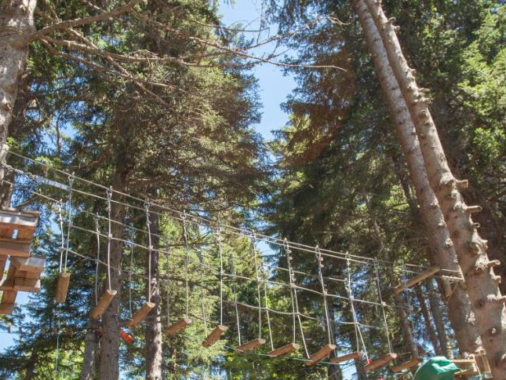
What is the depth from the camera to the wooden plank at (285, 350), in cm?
627.7
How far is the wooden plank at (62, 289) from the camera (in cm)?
458.8
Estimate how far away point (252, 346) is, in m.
6.109
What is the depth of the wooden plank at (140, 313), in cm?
541.4
